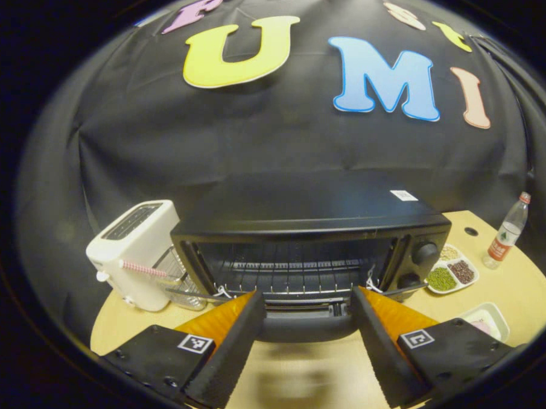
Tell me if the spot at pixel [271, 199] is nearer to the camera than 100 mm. no
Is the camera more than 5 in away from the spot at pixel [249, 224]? yes
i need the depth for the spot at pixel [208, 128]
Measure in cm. 44.7
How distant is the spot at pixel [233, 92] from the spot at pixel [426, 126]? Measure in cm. 54.1
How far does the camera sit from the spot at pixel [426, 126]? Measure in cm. 38.2
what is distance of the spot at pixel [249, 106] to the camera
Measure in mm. 417
